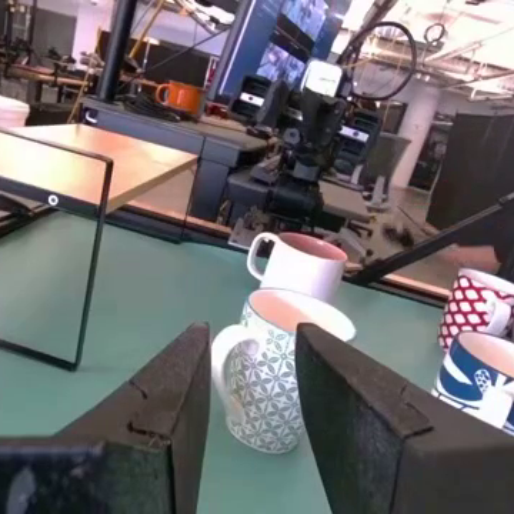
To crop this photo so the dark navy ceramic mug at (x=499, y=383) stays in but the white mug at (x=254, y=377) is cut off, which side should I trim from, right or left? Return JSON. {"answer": "left"}
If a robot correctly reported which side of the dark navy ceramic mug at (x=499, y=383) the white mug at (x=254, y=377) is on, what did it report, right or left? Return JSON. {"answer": "left"}
